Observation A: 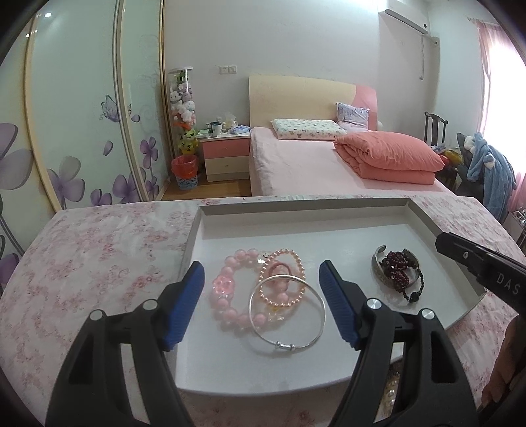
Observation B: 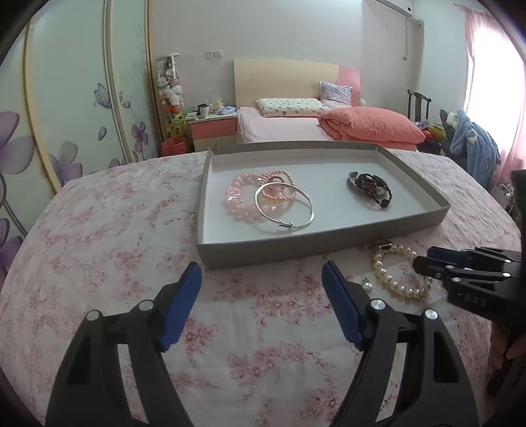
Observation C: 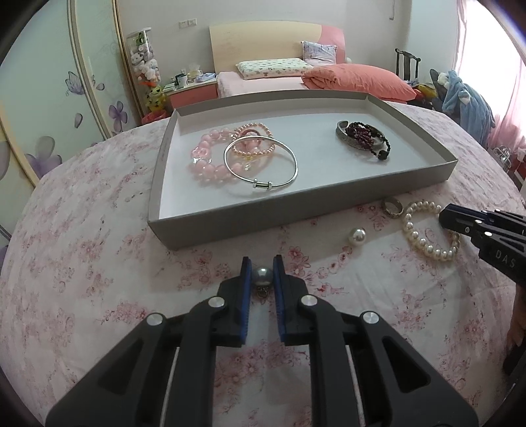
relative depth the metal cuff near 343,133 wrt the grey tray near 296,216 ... 0.072 meters
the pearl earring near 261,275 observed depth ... 0.116 meters
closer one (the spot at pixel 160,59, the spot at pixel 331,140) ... the spot at pixel 331,140
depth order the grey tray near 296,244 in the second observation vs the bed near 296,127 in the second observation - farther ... the bed
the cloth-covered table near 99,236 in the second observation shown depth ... 0.200 meters
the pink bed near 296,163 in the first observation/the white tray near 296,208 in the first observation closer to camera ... the white tray
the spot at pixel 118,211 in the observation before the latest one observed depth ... 0.240 meters
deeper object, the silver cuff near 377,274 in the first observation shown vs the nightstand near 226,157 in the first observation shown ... the nightstand
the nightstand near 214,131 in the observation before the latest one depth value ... 1.770 meters
